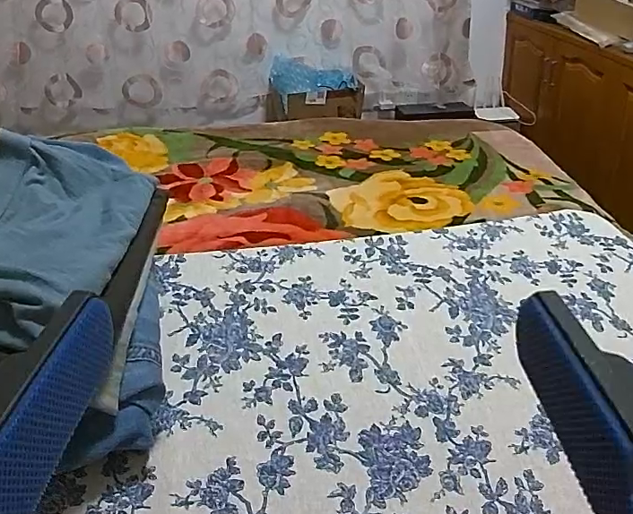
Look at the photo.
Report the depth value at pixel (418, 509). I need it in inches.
11.9 inches
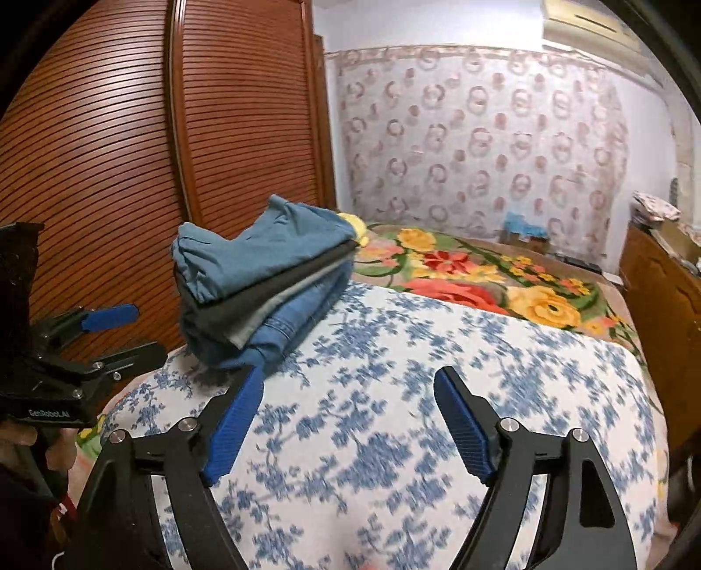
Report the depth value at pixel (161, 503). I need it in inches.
7.2 inches
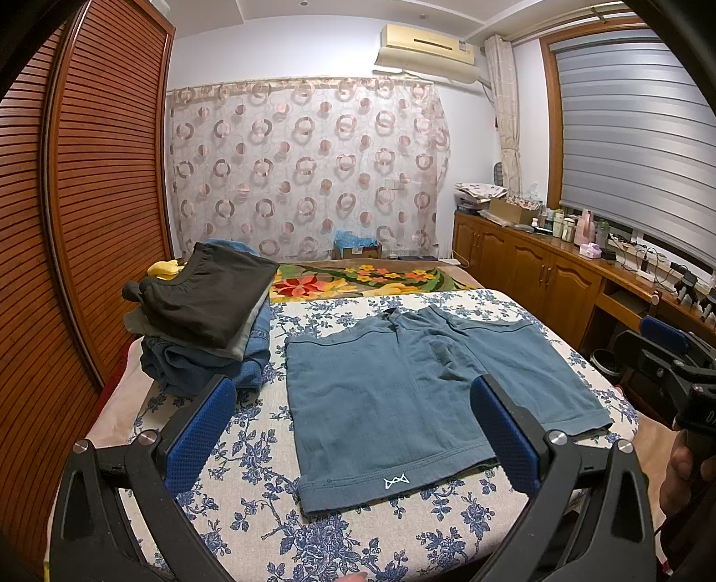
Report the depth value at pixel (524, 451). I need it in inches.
2.4 inches
